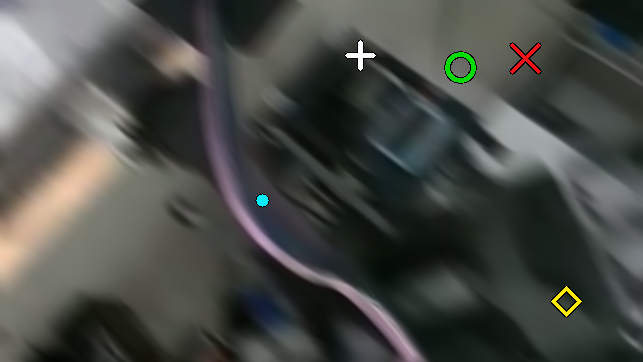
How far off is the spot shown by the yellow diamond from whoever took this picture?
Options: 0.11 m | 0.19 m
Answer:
0.19 m
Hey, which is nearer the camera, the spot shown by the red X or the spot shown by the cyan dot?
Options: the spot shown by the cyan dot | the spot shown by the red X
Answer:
the spot shown by the cyan dot
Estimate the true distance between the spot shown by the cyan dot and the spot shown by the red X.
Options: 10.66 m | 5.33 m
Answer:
5.33 m
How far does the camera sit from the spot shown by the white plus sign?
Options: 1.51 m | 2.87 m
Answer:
2.87 m
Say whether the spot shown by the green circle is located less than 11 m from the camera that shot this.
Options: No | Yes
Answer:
Yes
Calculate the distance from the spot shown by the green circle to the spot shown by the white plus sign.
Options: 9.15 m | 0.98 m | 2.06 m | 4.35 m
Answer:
2.06 m
